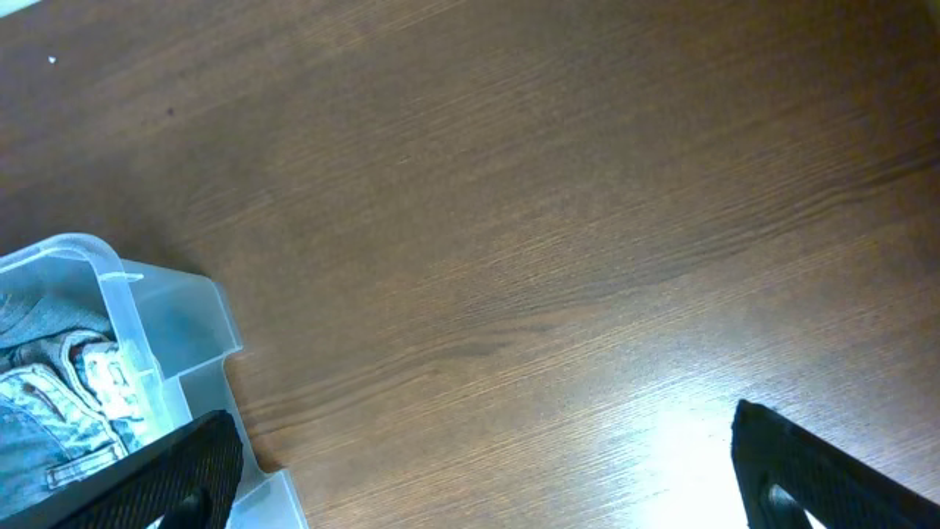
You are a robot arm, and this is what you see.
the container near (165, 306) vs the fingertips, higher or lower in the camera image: Higher.
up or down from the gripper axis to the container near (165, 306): Down.
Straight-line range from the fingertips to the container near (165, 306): 0.276 m.
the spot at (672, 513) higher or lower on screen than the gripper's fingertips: Lower.
